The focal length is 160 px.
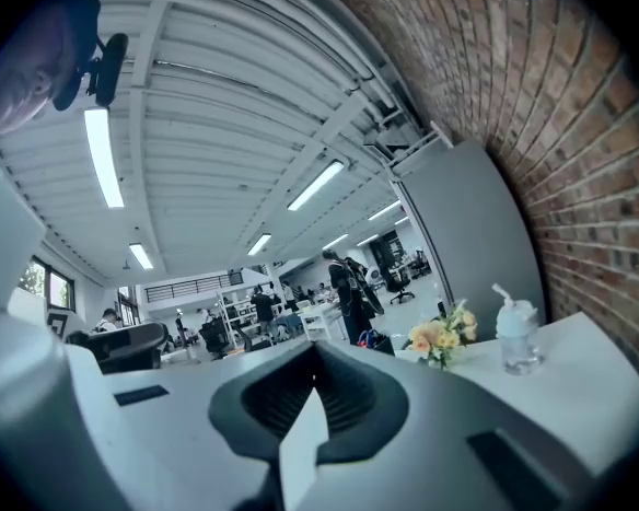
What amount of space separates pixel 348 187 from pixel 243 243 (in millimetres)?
2932

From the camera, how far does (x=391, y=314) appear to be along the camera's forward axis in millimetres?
3239

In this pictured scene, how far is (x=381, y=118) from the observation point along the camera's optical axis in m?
1.543

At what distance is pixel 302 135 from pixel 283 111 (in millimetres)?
443

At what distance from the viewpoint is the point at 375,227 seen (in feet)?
16.544

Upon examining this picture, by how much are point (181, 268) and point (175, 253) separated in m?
0.900

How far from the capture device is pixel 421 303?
3.059 meters

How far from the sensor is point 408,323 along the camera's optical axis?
245.8cm

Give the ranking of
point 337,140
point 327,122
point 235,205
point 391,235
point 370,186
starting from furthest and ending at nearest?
point 391,235, point 370,186, point 235,205, point 337,140, point 327,122

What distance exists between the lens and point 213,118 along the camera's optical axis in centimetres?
122.4

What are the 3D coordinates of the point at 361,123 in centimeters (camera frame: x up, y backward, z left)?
(187.6, -194.8, -60.3)

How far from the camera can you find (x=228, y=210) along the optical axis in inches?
110.57

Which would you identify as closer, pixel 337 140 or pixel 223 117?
pixel 223 117

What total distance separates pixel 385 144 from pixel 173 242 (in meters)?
4.336

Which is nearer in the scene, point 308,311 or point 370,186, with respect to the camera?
point 308,311

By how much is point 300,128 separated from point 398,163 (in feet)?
4.219

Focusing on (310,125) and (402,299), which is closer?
(310,125)

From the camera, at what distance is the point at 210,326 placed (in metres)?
3.977

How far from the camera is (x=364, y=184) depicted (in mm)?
3623

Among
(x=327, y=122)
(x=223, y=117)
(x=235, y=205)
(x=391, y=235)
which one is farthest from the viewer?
(x=391, y=235)

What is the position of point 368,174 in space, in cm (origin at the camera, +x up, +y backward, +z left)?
(176.6, -332.9, -106.4)

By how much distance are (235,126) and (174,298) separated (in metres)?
5.837

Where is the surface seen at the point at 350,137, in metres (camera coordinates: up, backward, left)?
(1.779, -2.166, -0.475)
